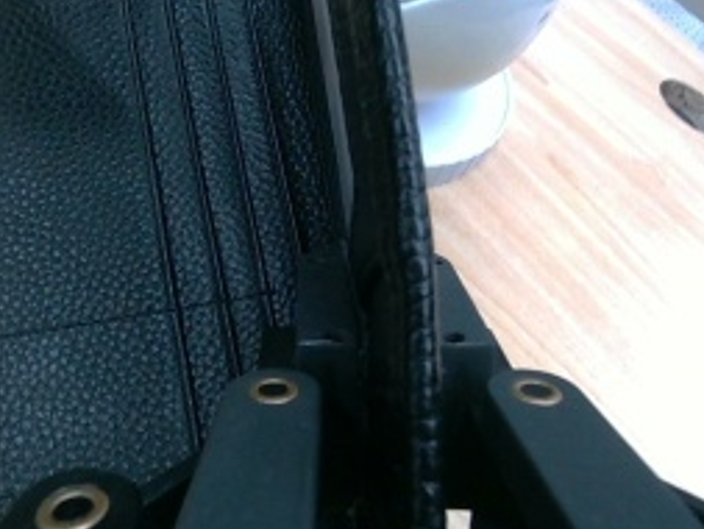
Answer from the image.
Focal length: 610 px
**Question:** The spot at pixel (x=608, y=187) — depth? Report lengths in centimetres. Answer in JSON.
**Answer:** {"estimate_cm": 31.2}

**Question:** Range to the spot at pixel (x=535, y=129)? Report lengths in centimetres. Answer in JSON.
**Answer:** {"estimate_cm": 31.8}

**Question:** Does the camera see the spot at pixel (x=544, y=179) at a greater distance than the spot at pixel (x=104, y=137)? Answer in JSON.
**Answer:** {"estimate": true}

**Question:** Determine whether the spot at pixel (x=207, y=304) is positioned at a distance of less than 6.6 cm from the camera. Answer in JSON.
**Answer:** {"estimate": false}

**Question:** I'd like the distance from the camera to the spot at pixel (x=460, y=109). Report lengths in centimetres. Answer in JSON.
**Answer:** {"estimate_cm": 27.9}

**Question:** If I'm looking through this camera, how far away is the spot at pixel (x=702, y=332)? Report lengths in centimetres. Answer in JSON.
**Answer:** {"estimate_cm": 27.9}

